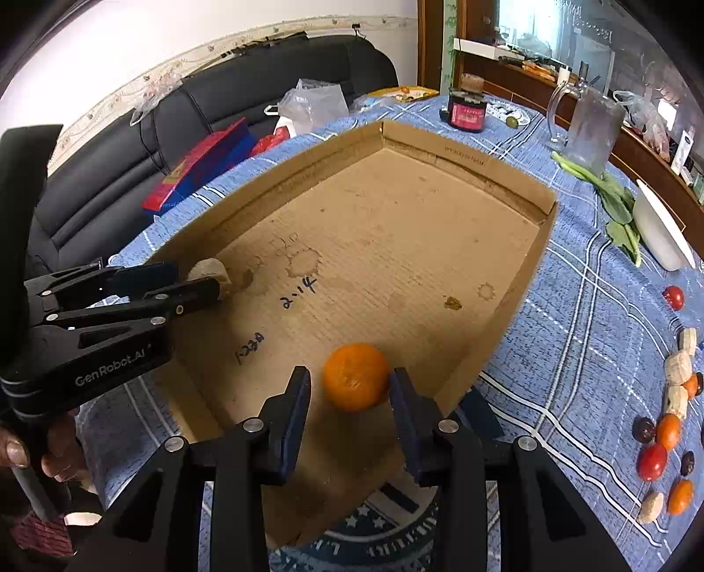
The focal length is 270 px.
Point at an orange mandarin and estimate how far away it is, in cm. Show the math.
Position in the image: (356, 377)
Endpoints: (356, 343), (356, 412)
Apparent span = 412 - 343 = 69 px
Real span: about 3.3 cm
Distance from the camera = focal length * real span / apparent span = 270 * 3.3 / 69 = 12.9 cm
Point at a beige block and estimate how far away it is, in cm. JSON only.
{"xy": [210, 270], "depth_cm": 16.3}
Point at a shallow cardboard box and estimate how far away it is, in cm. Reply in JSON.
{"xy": [461, 149], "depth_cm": 21.4}
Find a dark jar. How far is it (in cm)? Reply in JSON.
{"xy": [465, 115], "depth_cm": 29.0}
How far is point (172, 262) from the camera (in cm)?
18.0
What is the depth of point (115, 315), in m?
0.09
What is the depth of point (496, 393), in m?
0.14
